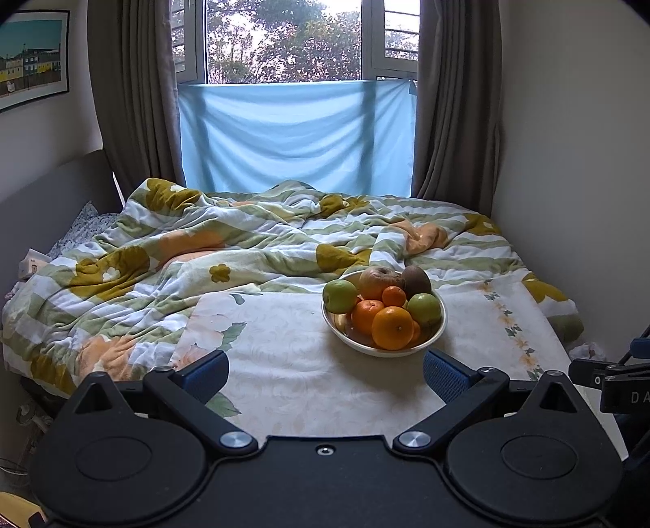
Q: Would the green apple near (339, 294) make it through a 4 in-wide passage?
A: yep
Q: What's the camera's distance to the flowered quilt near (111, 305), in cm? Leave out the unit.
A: 75.9
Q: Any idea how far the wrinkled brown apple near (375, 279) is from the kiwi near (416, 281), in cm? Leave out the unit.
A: 7.0
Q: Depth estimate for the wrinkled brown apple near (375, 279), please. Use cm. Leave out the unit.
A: 46.0
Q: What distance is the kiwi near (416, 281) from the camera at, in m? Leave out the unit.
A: 0.471
